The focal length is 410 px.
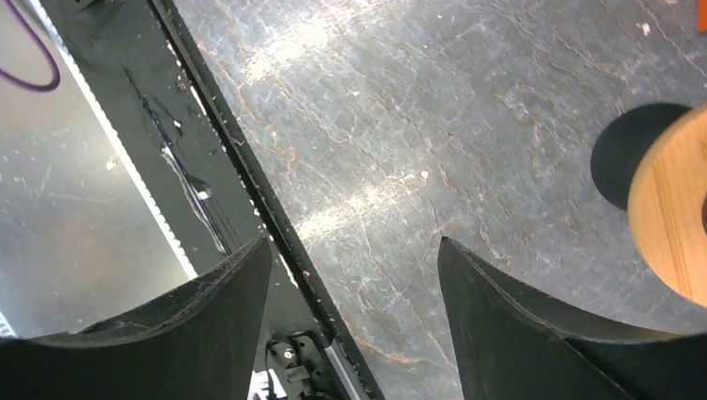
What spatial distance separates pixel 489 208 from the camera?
0.374 m

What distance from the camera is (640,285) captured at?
35.8cm

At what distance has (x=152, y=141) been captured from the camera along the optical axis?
0.443 meters

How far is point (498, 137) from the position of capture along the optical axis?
1.164 feet

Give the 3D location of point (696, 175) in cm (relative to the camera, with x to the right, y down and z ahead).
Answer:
(17.1, -1.3, 19.9)

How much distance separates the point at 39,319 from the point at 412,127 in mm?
589

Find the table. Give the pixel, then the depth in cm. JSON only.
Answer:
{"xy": [352, 242], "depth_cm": 42.0}

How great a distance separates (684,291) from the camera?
21.6 centimetres

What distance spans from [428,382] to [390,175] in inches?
9.27

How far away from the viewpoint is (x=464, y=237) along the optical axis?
38.8 centimetres

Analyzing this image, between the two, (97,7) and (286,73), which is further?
(97,7)

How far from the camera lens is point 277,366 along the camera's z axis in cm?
48.2

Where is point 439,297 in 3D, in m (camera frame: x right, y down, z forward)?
(0.088, 0.099, 0.412)

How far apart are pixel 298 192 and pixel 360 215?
6.8 centimetres

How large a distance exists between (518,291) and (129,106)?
1.508 feet

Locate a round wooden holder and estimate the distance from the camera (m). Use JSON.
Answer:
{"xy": [687, 209], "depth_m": 0.204}

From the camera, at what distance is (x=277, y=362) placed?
0.480m

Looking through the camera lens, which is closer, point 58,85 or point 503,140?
point 503,140
